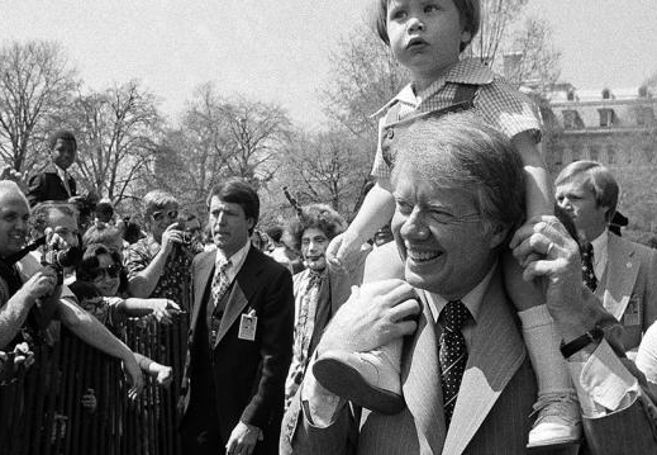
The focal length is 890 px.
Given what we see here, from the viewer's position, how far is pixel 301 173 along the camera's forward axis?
43.0m

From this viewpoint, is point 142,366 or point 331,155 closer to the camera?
point 142,366

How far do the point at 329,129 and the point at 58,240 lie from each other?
32.3 m

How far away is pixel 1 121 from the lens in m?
45.7

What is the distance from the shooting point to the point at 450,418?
2008 millimetres

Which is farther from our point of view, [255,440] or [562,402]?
[255,440]

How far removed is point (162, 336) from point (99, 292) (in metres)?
0.72

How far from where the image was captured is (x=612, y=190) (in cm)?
477

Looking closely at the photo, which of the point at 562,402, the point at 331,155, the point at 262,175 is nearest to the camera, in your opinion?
the point at 562,402

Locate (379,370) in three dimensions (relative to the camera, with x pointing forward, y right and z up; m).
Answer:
(2.02, 0.11, -0.33)

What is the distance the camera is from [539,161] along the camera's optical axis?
2.41 meters

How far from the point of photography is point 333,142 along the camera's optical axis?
39.5 meters

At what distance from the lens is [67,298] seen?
468 cm

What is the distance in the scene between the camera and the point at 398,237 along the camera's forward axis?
207 cm

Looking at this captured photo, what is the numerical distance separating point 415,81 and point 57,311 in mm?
2557

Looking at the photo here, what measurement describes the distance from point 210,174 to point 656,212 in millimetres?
28718

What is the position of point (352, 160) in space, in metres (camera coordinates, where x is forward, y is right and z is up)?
(38.69, 1.02, 2.88)

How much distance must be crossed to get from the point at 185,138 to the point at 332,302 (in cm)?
5032

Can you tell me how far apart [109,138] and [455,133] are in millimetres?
48093

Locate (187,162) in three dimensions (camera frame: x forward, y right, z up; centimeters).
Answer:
(5221, -826, 378)

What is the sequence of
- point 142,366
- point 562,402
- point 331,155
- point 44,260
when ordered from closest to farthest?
point 562,402 → point 44,260 → point 142,366 → point 331,155

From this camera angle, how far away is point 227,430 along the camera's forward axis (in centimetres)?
499

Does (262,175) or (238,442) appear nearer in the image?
(238,442)
